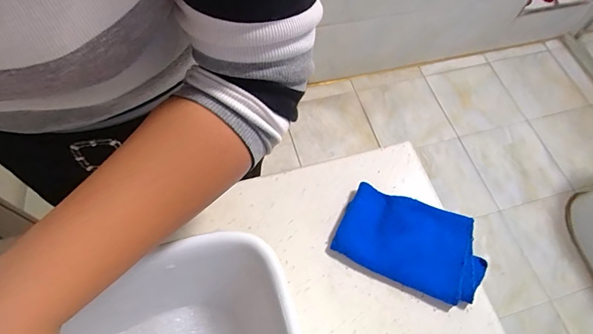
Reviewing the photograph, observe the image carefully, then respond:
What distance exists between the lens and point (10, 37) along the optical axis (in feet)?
0.566

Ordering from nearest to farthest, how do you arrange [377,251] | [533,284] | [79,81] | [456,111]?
[79,81] < [377,251] < [533,284] < [456,111]

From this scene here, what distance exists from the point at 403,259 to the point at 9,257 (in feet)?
1.098

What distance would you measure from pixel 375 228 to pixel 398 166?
88mm

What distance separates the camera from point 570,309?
1.116 metres

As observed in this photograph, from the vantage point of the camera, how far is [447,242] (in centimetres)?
40.0

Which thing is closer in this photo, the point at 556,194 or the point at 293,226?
the point at 293,226

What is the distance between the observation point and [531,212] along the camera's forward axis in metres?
1.223

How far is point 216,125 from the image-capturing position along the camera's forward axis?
232 millimetres

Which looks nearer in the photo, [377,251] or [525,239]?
[377,251]

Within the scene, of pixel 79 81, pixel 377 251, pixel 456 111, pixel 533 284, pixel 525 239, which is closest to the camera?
pixel 79 81

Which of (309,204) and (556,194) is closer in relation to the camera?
(309,204)

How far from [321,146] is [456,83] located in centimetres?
64.2

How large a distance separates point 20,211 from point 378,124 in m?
1.089

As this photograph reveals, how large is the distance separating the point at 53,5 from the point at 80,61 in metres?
0.033

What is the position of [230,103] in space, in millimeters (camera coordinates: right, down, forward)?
(-42, -40, 237)

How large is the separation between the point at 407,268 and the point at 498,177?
101.5 cm

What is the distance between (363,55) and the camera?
140.4cm

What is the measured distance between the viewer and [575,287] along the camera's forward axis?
113.7cm

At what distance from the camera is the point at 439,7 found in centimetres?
127.4

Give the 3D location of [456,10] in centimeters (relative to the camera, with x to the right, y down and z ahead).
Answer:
(55.0, -53.8, 129.2)

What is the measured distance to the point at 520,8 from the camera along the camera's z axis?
125.6 centimetres

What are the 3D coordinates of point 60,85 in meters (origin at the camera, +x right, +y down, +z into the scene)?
(-0.129, -0.044, 0.204)
